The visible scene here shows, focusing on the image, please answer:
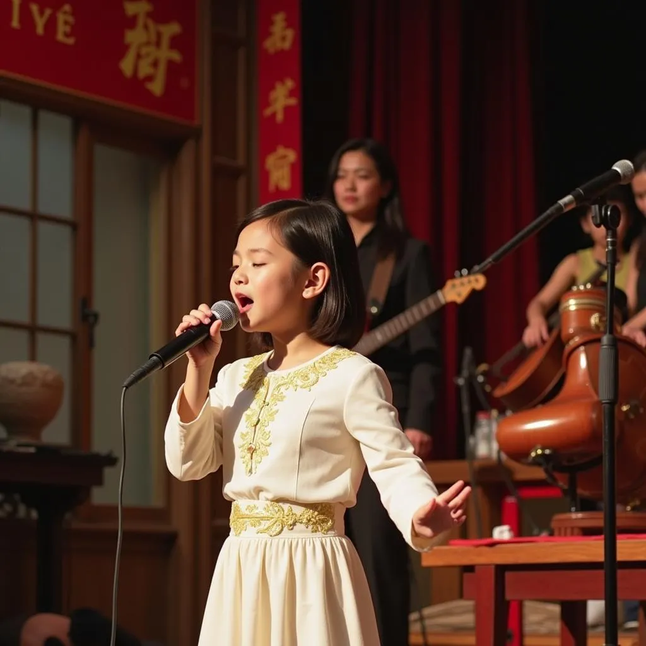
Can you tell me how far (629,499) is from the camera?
4.83 m

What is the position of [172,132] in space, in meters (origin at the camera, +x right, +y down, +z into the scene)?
(-0.56, -0.71, 9.05)

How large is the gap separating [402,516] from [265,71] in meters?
6.39

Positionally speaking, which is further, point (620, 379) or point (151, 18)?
point (151, 18)

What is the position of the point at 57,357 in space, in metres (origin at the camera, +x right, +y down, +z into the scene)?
(-0.90, 0.12, 8.32)

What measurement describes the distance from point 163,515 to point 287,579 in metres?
5.63

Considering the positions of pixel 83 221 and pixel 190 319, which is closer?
pixel 190 319

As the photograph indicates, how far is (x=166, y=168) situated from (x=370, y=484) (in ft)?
14.1

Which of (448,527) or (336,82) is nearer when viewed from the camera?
(448,527)

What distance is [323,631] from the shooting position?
3.20 m

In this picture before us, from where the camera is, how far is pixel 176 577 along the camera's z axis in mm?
8742

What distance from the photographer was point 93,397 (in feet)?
28.2

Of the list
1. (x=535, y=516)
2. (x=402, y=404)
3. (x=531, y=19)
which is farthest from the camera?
(x=531, y=19)

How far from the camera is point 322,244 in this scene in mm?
3578

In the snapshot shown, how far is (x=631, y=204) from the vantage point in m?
7.61

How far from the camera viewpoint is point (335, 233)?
142 inches

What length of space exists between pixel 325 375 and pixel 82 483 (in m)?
3.63

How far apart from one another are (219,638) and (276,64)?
20.0 feet

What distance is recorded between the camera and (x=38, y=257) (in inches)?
327

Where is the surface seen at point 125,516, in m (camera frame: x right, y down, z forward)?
(-0.69, 0.68, 8.57)

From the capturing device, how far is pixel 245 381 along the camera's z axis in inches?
142

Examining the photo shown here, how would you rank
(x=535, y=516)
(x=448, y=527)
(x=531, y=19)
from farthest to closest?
(x=531, y=19)
(x=535, y=516)
(x=448, y=527)

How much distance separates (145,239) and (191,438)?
19.0 ft
